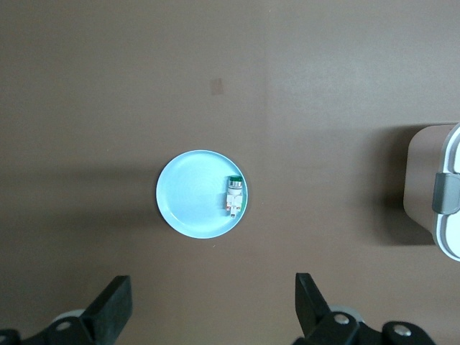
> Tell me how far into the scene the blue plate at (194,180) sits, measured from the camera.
roughly 57.2 centimetres
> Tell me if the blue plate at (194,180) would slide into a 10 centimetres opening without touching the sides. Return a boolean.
false
